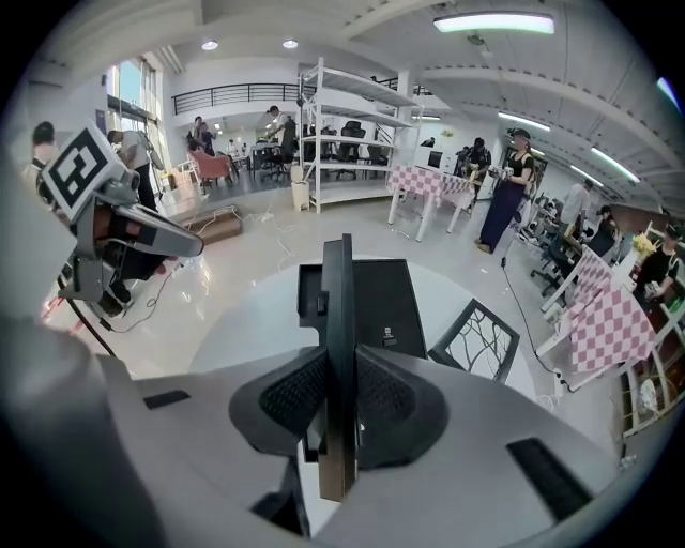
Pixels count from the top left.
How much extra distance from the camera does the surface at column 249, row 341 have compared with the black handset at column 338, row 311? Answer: around 9 centimeters
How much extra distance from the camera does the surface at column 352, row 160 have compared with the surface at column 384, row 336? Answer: around 271 centimeters
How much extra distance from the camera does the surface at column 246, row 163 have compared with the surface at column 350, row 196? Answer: around 139 centimeters
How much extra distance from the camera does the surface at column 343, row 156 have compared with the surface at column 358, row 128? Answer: around 39 centimeters
